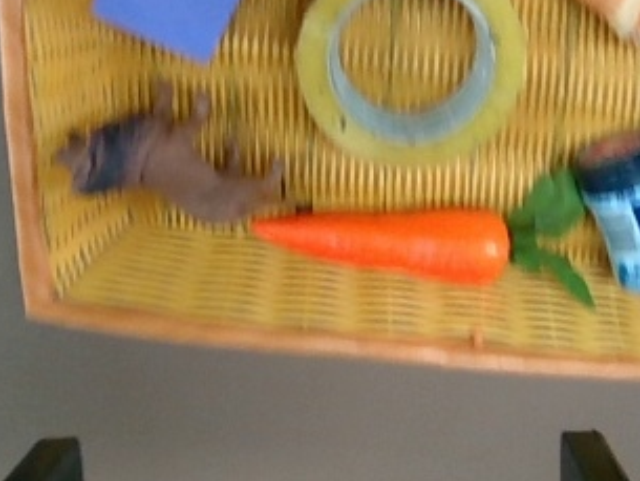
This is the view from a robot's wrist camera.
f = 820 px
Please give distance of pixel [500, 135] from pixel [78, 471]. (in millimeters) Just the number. 344
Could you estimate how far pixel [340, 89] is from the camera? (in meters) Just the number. 0.407
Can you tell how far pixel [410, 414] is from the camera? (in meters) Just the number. 0.525
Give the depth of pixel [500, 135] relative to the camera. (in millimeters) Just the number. 452
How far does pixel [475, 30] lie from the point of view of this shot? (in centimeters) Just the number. 42.9
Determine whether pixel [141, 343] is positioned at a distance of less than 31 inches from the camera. yep
